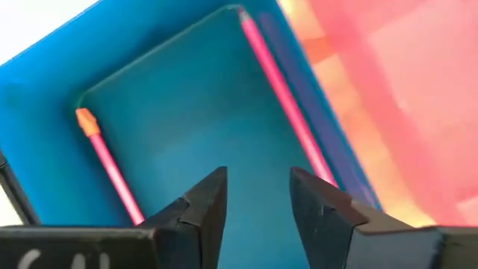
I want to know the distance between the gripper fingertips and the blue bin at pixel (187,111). 112 millimetres.
